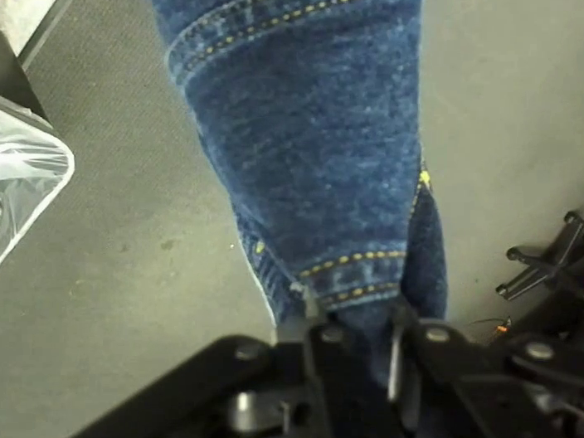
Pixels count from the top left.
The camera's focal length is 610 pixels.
Straight-line distance, the spot at 71,397 to the denim located at 306,130: 2.68 m.
Of the denim located at 306,130 and the spot at 71,397, the one in front from the camera's view is the denim located at 306,130.
The photo places the spot at 425,59 at a depth of 2.11 m.
The depth of the spot at 333,234 is 0.14 m.
Between the spot at 172,261 and the spot at 43,238, the more distant from the lens is the spot at 172,261.
